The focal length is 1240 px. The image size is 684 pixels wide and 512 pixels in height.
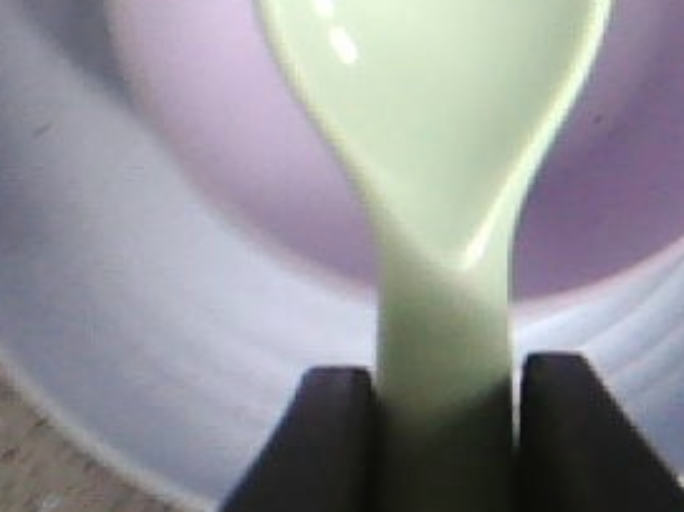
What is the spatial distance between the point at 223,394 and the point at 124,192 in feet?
0.15

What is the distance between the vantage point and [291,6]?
0.13 metres

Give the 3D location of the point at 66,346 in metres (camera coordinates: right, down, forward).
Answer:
(-0.054, 0.017, 0.254)

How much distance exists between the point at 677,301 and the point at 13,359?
138mm

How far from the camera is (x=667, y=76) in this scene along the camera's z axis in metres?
0.25

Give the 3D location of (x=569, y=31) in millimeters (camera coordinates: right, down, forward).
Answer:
(24, -24, 128)

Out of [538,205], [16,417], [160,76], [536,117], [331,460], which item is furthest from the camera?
[16,417]

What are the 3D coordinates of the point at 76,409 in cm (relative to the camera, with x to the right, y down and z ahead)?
(-5.1, 2.9, 25.0)

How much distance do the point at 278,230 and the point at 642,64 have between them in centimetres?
9.2

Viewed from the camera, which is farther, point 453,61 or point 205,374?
point 205,374

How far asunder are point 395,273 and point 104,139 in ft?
0.53

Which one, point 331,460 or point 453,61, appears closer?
point 331,460

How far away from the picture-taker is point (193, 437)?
25.4 cm

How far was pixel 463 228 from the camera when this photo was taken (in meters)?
0.12

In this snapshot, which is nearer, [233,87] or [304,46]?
[304,46]

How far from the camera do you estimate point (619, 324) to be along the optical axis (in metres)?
0.27

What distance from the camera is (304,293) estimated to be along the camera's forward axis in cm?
26.9

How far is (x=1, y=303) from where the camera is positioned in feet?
0.83

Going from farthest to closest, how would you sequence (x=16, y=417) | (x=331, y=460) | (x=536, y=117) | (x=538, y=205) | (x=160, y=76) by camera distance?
(x=16, y=417) > (x=538, y=205) > (x=160, y=76) > (x=536, y=117) > (x=331, y=460)

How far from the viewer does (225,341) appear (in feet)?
0.86

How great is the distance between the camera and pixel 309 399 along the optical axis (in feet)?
0.36

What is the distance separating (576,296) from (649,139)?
48 mm

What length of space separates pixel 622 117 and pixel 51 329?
12.4 cm
